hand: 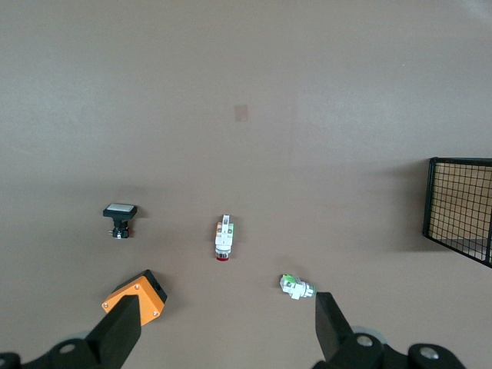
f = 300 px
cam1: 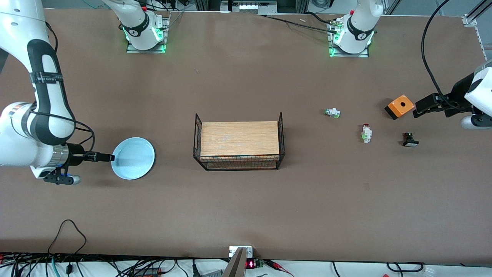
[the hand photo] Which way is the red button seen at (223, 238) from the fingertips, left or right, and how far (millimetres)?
35 mm to the left
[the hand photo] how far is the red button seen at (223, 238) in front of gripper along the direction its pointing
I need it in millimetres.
367 mm
